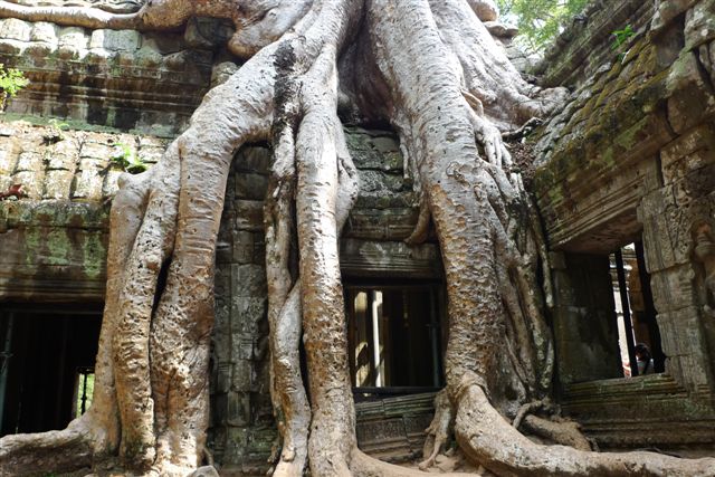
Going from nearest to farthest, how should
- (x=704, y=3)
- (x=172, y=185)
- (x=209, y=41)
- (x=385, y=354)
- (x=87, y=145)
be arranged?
1. (x=704, y=3)
2. (x=172, y=185)
3. (x=87, y=145)
4. (x=209, y=41)
5. (x=385, y=354)

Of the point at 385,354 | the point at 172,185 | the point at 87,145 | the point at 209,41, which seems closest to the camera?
the point at 172,185

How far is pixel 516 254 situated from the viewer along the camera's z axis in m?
3.93

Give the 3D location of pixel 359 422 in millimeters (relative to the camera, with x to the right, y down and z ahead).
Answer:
(10, 1090, 3762)

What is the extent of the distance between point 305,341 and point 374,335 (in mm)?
4957

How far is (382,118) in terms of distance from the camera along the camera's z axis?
513 centimetres

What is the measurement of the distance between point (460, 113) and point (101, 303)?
2.62 metres

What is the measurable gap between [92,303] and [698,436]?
11.5ft

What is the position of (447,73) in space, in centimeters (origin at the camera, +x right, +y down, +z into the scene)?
(63, -116, 446)

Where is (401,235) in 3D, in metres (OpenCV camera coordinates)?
(0.29, -0.02, 4.22)

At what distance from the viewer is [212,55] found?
5.36 metres

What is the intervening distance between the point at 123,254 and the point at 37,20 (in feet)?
9.45

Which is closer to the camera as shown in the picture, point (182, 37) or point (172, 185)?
point (172, 185)

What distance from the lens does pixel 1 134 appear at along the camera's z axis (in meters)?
4.43

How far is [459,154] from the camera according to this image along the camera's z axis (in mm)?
4062

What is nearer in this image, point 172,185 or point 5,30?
point 172,185

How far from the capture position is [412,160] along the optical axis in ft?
14.7

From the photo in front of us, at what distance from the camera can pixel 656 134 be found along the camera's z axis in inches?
124

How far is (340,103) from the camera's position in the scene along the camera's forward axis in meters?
4.93

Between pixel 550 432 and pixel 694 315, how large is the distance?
38.2 inches

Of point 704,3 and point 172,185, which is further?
point 172,185

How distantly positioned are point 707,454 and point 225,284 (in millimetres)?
2679

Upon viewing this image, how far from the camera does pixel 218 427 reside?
3.60 meters
